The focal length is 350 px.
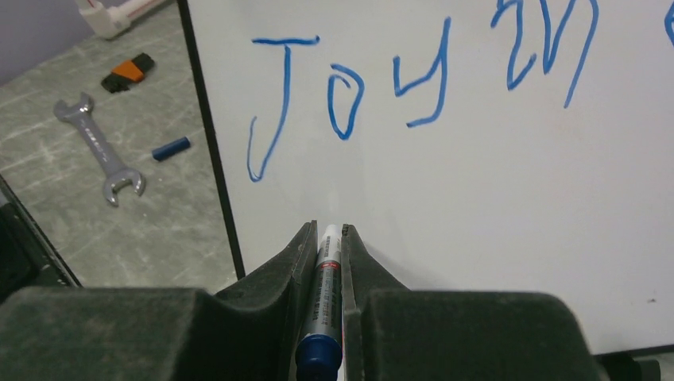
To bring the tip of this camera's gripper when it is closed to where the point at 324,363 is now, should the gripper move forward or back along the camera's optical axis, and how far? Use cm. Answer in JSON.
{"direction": "back", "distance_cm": 7.8}

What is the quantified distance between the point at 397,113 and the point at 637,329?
0.706ft

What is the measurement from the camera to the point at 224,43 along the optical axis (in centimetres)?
19.1

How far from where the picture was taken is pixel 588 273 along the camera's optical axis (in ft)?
0.707

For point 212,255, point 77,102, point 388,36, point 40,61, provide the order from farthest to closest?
point 40,61 > point 77,102 > point 212,255 > point 388,36

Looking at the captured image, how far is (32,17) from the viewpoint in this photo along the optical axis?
0.511m

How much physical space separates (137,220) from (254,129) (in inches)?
9.12

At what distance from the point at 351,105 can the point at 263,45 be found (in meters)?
0.060

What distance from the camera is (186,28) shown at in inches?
7.45

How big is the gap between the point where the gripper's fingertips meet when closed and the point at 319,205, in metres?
0.061

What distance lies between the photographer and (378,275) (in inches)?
3.57

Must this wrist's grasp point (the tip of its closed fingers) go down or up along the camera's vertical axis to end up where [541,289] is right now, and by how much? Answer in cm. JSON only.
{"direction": "down", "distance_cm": 4.5}

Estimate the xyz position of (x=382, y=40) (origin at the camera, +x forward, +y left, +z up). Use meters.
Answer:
(0.193, -0.022, 0.084)

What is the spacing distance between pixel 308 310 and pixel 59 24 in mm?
681

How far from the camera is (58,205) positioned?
37.4cm

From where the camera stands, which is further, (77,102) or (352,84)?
(77,102)

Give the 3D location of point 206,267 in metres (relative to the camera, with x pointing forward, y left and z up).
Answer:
(0.319, 0.127, -0.073)

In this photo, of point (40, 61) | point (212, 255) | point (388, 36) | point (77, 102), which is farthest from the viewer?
point (40, 61)

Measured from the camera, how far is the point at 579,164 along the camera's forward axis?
0.203 metres

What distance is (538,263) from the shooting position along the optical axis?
0.213 meters

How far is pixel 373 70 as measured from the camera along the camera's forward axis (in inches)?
7.71

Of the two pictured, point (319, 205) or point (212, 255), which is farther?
point (212, 255)

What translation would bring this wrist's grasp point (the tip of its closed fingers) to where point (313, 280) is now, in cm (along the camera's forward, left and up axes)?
(-4.2, 0.4, -1.0)

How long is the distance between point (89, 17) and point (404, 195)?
57.8cm

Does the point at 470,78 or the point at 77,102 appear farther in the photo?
the point at 77,102

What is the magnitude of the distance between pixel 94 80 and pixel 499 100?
545 millimetres

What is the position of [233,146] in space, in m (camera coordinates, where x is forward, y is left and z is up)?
(0.204, 0.065, 0.025)
